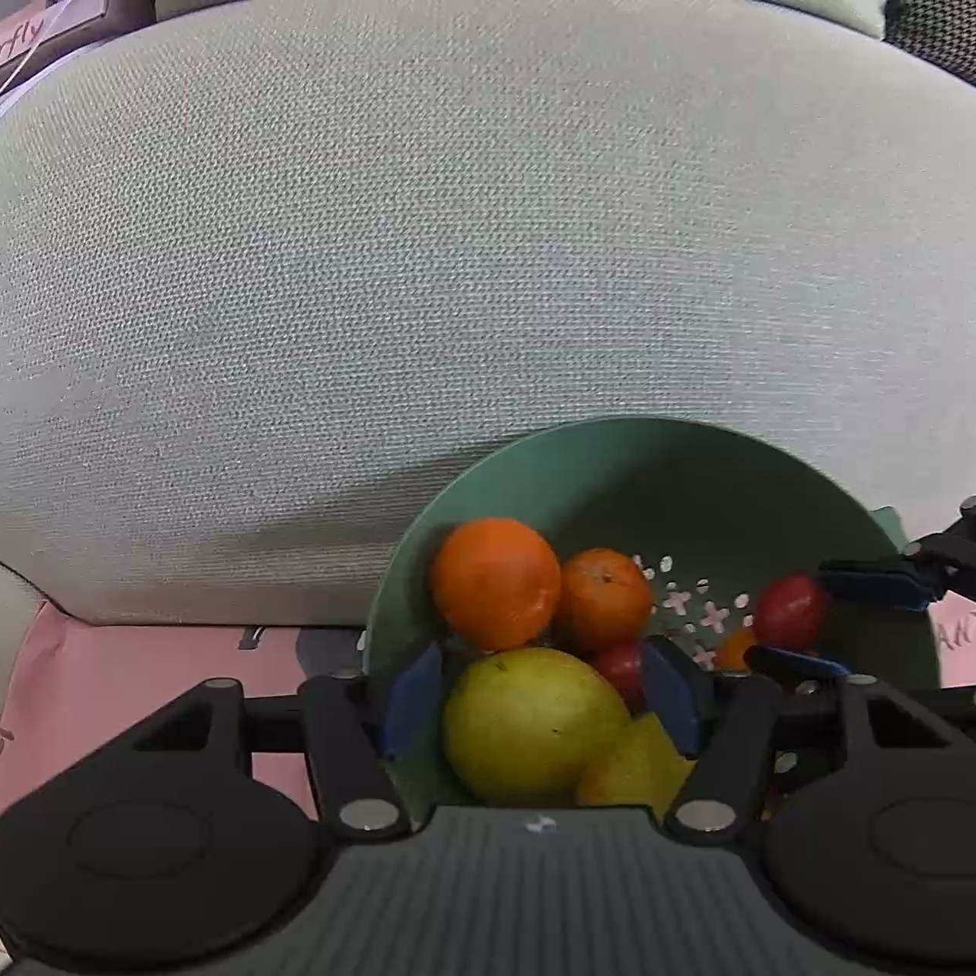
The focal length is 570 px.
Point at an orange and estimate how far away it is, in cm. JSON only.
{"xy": [496, 576], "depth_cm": 19.1}
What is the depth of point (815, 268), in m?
0.215
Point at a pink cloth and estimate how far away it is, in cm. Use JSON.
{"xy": [82, 684], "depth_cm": 22.9}
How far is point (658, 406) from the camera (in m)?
0.235
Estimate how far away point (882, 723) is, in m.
0.080
